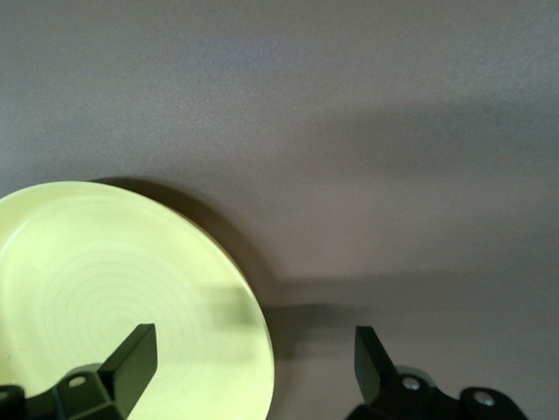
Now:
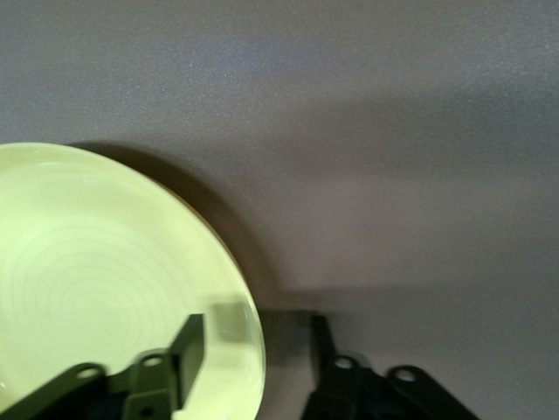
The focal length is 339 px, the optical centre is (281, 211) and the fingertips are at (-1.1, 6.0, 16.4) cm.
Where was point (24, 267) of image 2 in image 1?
[54, 290]
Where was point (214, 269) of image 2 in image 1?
[219, 273]
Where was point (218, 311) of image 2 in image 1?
[225, 310]
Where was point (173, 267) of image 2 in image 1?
[183, 274]
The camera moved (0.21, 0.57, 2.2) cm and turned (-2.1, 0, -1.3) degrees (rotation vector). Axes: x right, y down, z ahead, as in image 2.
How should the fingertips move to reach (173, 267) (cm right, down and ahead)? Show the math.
Same point in image 1: (183, 274)
Lens distortion: small
Without the rotation = (183, 274) rotated by (2.1, 0, 1.3) degrees = (182, 259)
Shift in x = 182 - 173 = 9 px, too small to triangulate
Estimated depth ~ 15.2 cm
Right of the camera = (x - centre x) * depth / focal length = (173 - 281) * 15.2 / 339 = -4.8 cm
Down from the camera = (y - centre y) * depth / focal length = (267 - 211) * 15.2 / 339 = 2.5 cm
From the fingertips = (right, down, depth) - fingertips = (-4.8, 2.5, 15.2) - (-1.1, 6.0, 16.4) = (-3.7, -3.5, -1.2) cm
Is that point where the fingertips would close? no
